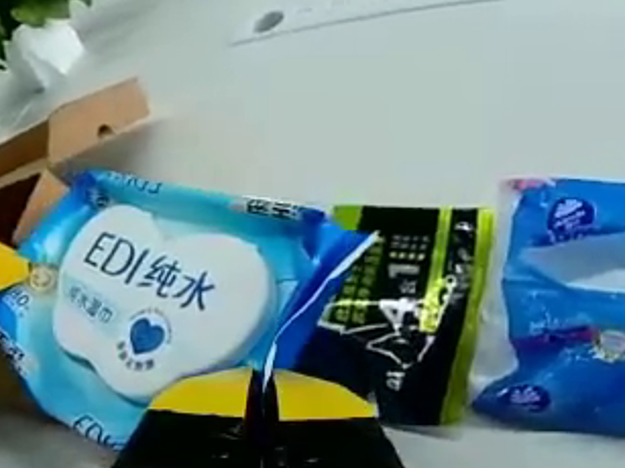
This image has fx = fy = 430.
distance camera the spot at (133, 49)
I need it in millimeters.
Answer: 549 mm
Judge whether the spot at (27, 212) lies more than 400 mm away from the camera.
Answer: no
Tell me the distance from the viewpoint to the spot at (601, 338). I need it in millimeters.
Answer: 126 mm
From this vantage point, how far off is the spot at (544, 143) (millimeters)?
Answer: 229 mm
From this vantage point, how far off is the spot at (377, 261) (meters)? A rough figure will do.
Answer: 0.23 m
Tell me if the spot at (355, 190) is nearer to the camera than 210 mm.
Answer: no
